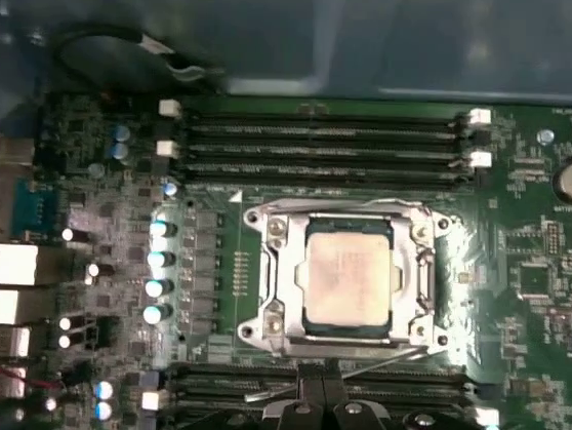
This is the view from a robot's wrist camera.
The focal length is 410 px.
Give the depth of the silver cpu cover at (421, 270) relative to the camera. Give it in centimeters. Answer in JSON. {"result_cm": 19.2}
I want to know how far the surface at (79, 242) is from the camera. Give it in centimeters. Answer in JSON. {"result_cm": 20.4}
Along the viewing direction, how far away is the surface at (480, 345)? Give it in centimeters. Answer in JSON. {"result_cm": 19.2}
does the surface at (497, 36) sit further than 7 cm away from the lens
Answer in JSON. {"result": true}
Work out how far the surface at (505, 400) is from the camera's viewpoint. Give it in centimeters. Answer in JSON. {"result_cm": 18.8}
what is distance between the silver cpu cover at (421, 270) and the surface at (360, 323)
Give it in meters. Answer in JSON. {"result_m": 0.039}
